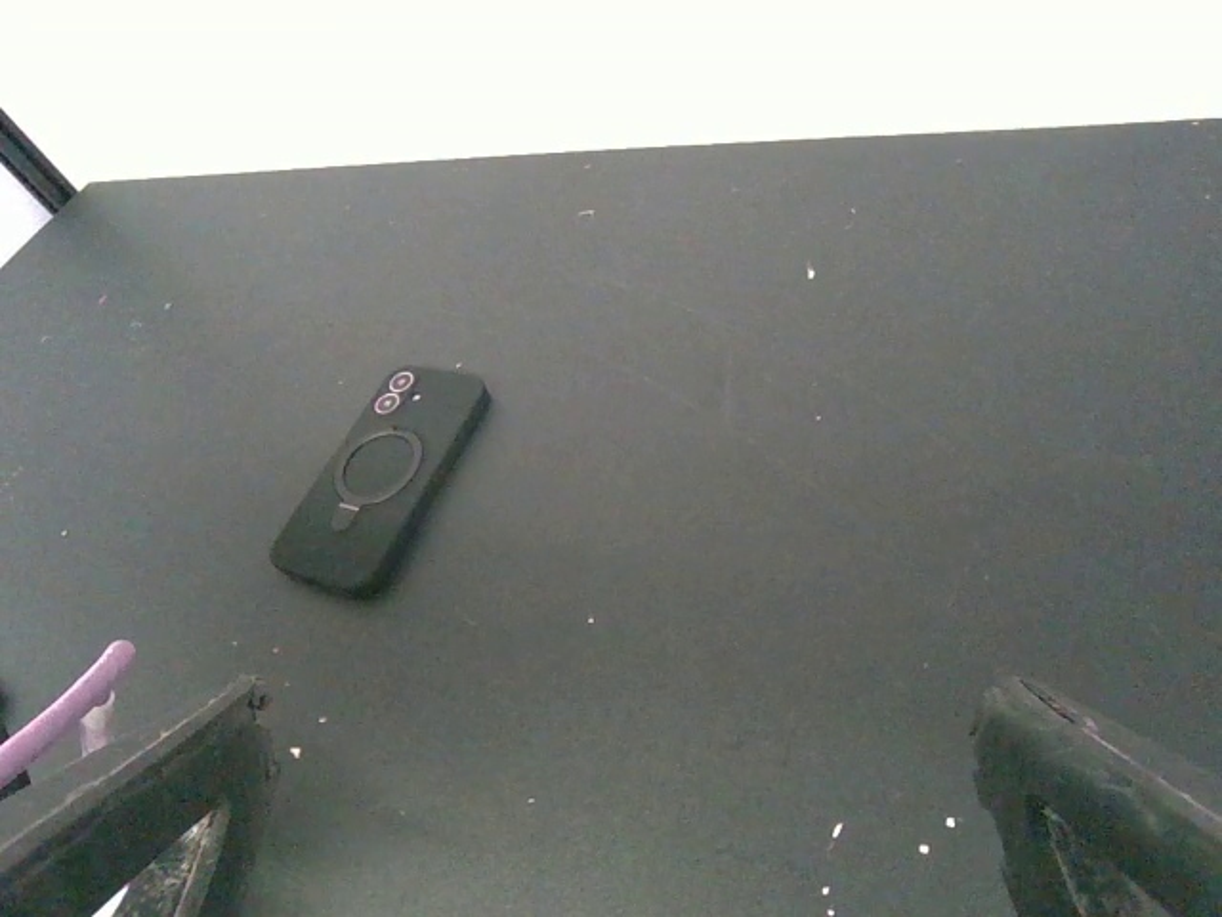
In the real world, the longest dimension of the phone @ [346, 539] is about 5.9 inches.
